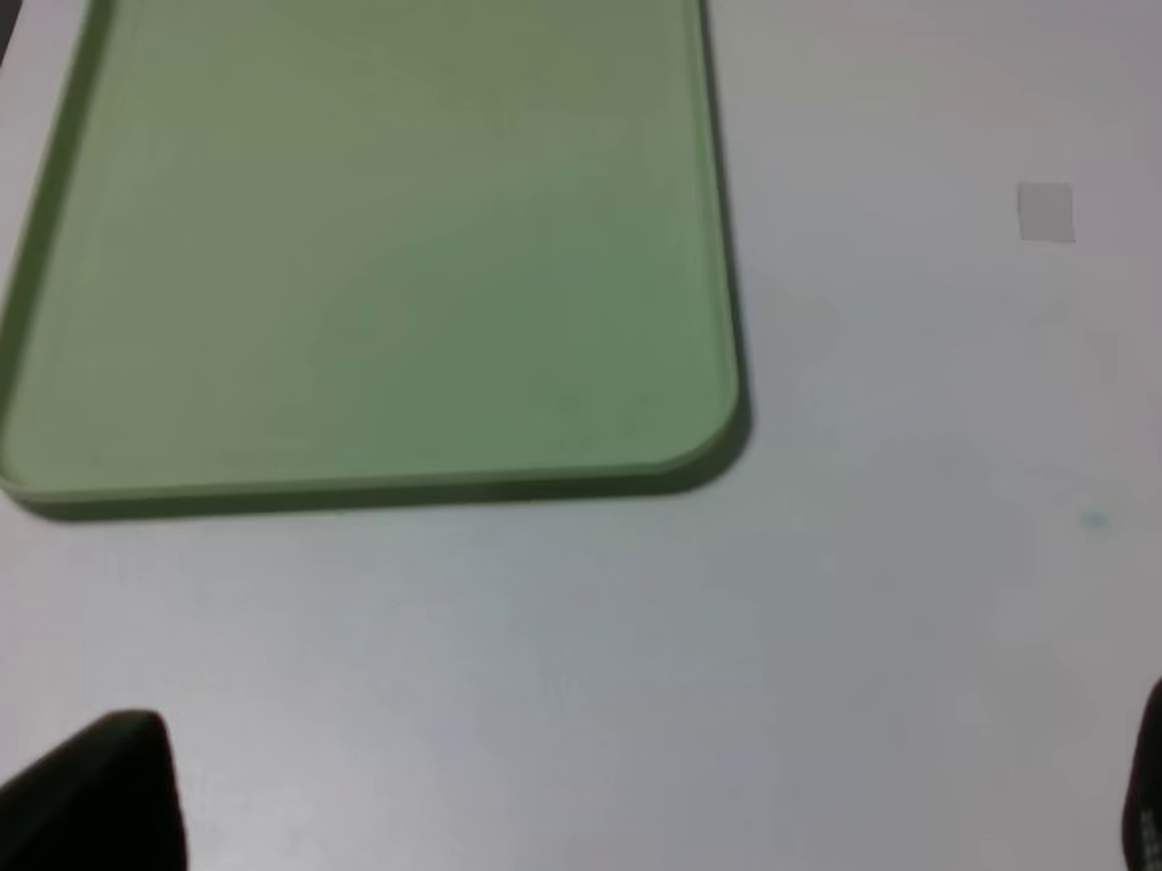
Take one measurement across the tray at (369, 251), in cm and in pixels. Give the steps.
Real size ≈ 27.6 cm
Opposite edges: (19, 257), (726, 257)
Size in the image = 726 - 19 = 707 px
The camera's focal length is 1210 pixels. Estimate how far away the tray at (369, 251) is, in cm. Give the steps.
Distance = focal length · real size / size in the image = 1210 · 27.6 / 707 = 47.2 cm
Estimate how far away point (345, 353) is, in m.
0.452
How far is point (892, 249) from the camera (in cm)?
46.9
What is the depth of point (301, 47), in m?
0.541
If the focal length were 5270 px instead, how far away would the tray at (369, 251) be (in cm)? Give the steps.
Distance = focal length · real size / size in the image = 5270 · 27.6 / 707 = 205.7 cm
